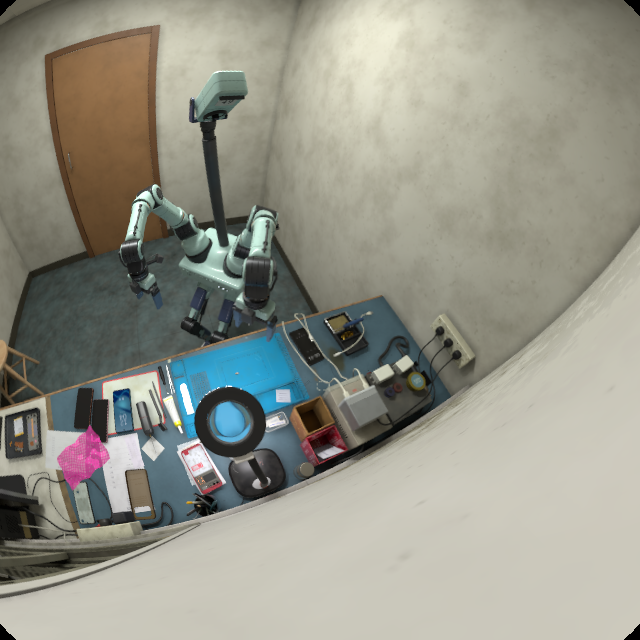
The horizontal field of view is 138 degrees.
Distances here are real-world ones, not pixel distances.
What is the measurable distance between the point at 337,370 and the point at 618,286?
93.3 cm

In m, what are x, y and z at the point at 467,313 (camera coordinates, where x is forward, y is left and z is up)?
(0.909, -0.563, 0.025)

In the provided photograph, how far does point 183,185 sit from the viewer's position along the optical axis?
6.657 ft

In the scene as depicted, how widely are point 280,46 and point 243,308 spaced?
2285 millimetres

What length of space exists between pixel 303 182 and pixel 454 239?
51.09 inches

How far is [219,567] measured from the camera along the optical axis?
9.9 cm

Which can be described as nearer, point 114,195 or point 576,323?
point 576,323

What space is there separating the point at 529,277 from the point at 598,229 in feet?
0.938

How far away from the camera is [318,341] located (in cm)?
108.7

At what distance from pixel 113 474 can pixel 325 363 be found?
898 millimetres

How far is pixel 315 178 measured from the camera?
1.614 metres

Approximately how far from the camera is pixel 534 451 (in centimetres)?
6.5

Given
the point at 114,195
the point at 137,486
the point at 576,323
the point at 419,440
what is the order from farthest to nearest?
the point at 114,195 > the point at 137,486 > the point at 419,440 > the point at 576,323

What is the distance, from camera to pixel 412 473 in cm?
16.5

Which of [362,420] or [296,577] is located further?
[362,420]

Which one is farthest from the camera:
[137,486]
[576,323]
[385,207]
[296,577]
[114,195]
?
[114,195]

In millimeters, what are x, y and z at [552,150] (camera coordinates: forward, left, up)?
(438, -665, 485)

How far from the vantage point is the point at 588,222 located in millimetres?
423

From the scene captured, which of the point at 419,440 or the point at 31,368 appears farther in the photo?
the point at 31,368

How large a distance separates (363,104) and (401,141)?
14.03 inches

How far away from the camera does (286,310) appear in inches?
83.40

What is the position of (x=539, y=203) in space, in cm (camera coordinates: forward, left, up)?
(54.5, -65.1, 34.5)

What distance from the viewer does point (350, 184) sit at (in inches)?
52.09
